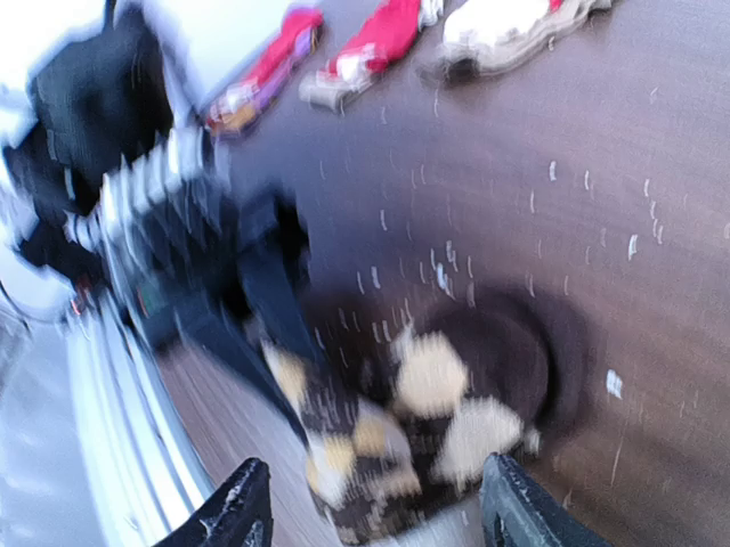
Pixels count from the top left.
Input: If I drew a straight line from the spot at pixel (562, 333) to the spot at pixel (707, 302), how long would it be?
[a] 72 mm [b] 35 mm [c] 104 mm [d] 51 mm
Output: a
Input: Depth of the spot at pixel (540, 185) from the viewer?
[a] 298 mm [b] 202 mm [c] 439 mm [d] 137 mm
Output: b
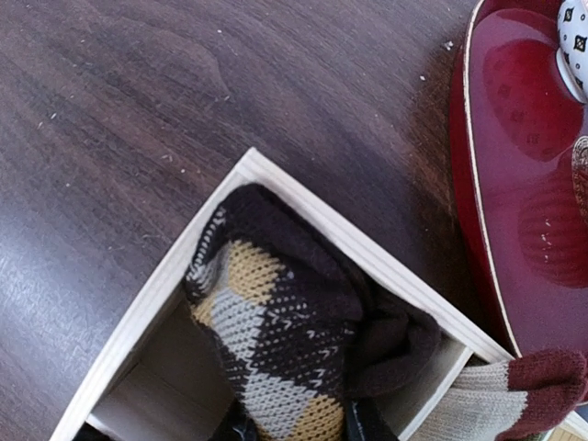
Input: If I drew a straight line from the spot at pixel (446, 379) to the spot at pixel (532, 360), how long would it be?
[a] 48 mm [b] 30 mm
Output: b
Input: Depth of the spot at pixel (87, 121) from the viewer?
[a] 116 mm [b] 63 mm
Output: a
